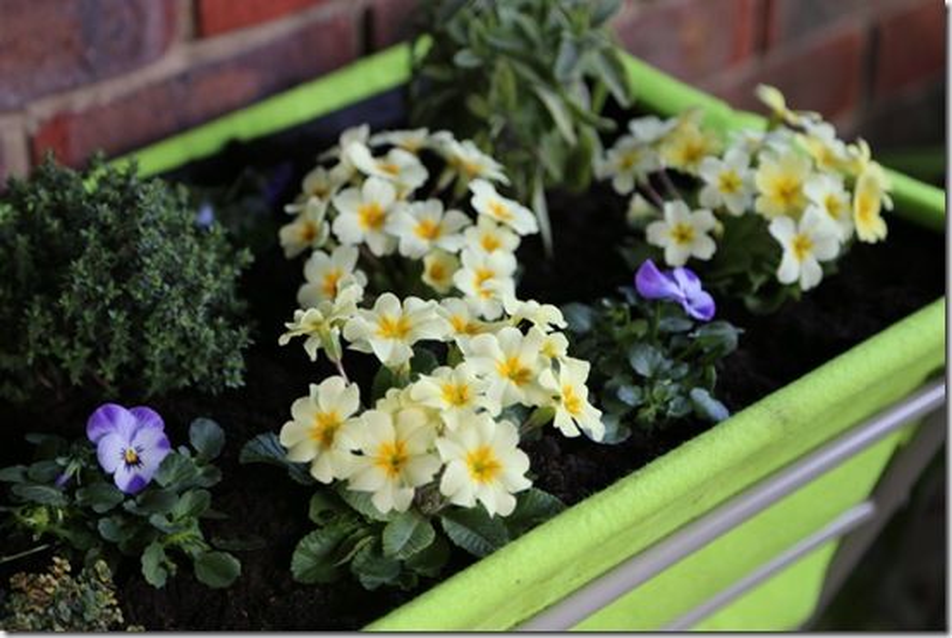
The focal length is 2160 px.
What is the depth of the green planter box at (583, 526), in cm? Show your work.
Opposite edges: (137, 158), (941, 365)
Actual size ≈ 34.6 cm
Size in pixels = √((941 - 137)² + (365 - 158)²) = 830 px
Distance = focal length · actual size / size in pixels = 2160 · 34.6 / 830 = 90.0 cm
